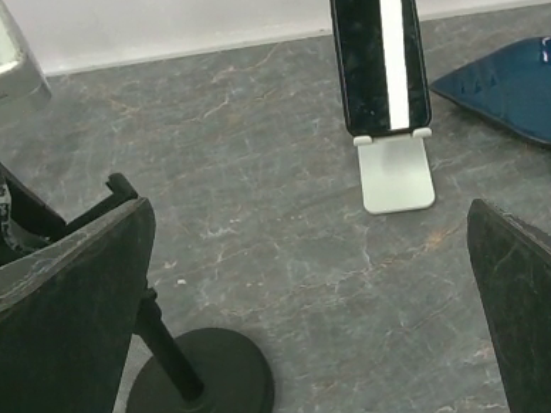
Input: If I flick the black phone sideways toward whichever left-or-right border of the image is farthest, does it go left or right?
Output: left
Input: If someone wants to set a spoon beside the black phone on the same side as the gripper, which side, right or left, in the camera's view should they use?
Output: left
